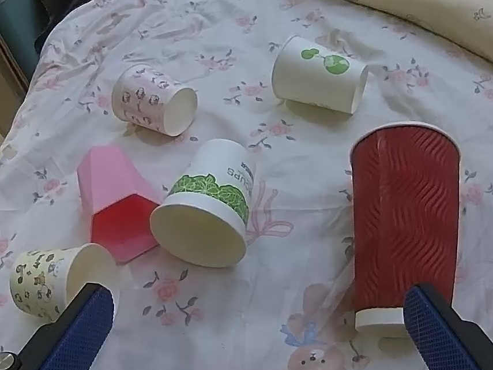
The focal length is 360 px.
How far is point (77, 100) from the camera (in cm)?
41.5
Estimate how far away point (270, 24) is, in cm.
47.3
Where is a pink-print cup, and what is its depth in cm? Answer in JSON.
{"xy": [149, 98], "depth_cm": 33.1}
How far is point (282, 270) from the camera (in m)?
0.256
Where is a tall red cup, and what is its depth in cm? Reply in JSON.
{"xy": [405, 167], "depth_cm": 21.2}
